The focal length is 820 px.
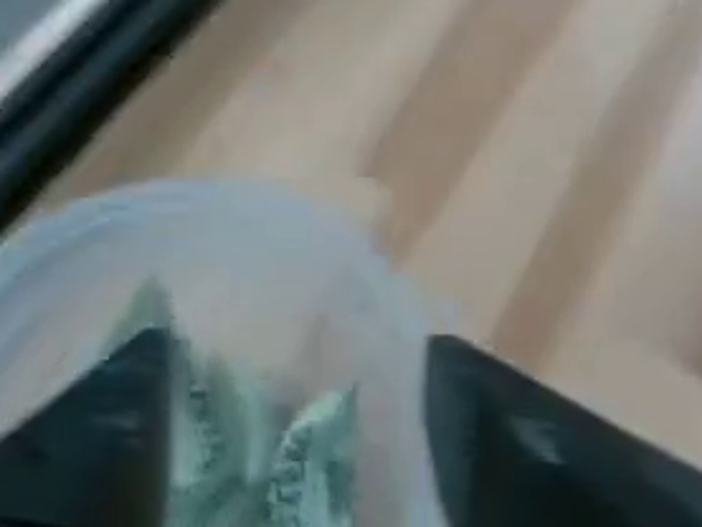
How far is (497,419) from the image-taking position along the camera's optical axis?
0.288 ft

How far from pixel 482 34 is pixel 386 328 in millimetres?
143

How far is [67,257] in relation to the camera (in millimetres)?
169

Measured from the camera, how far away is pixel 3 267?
0.161m

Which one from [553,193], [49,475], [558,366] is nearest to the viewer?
[49,475]

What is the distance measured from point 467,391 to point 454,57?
19.4cm

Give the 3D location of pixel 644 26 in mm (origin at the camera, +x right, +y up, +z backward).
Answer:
(96, 79, -284)

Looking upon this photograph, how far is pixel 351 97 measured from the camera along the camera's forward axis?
0.845 feet

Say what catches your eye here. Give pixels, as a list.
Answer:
- clear plastic cup [188,323]

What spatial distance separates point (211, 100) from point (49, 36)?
0.054m

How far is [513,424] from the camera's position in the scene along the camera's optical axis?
8.5 centimetres

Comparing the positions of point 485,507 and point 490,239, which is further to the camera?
point 490,239

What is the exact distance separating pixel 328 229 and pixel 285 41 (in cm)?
11.4

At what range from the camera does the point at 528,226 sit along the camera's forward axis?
24.3cm

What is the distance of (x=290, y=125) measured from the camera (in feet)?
0.822

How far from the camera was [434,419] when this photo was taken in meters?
0.105

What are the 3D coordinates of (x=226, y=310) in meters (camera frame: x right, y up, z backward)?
(-0.029, -0.011, -0.185)

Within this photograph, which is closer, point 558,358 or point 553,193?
point 558,358
